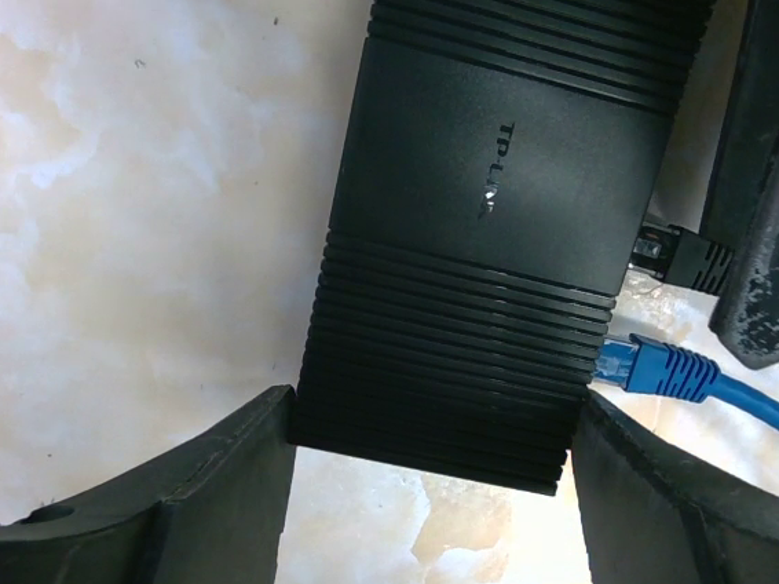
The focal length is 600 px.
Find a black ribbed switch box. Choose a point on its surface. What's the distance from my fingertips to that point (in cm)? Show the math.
Where the fingertips would meet: pixel (430, 406), depth ≈ 14.9 cm
Black ribbed switch box: pixel (520, 91), depth ≈ 11.8 cm
Ahead = object depth - fingertip depth = 11.8 - 14.9 = -3.1 cm
Right of the fingertips ≈ 1.8 cm
Down from the fingertips ≈ -6.7 cm
Total distance = √(ahead² + right² + down²) = √((-3.1)² + 1.8² + (-6.7)²) = 7.6 cm
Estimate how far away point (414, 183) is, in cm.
12.2
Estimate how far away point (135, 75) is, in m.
0.14
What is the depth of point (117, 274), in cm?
15.0
